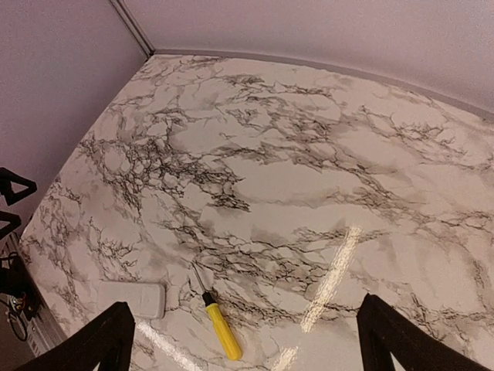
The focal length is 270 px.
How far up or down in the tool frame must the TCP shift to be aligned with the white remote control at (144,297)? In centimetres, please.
down 22.8 centimetres

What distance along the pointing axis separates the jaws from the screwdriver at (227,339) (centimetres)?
11.7 centimetres

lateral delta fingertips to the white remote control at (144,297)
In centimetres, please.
left 14.8 centimetres

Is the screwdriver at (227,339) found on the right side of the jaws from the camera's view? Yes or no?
no

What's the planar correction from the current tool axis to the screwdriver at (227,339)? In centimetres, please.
left 1.9 centimetres, down 22.0 centimetres

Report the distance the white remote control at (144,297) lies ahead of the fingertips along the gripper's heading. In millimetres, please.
186 millimetres

